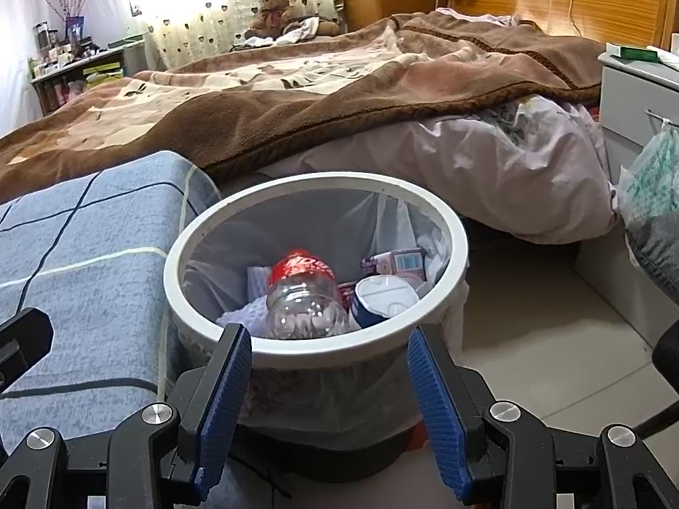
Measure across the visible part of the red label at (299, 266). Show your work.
Actual size: about 4.4 cm
Endpoints: (273, 268), (327, 265)
Apparent size = sqrt((327 - 273)^2 + (268 - 265)^2) = 54 px
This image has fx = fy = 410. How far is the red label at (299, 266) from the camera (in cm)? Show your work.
Depth = focal length * actual size / apparent size = 410 * 4.4 / 54 = 33.4 cm
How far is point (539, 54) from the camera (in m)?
0.89
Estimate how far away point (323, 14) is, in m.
2.51
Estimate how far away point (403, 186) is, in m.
0.38
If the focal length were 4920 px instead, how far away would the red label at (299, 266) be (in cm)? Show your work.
Depth = focal length * actual size / apparent size = 4920 * 4.4 / 54 = 400.9 cm
